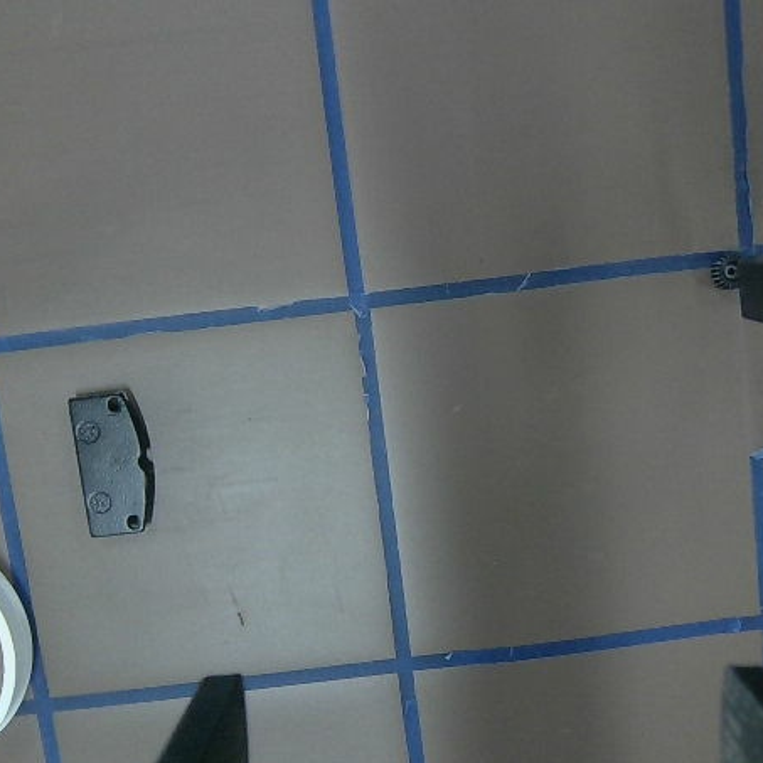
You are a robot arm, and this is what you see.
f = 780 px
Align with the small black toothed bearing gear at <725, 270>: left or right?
right
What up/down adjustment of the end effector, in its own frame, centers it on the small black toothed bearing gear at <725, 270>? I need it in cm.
10.5 up
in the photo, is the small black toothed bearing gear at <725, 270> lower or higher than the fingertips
higher
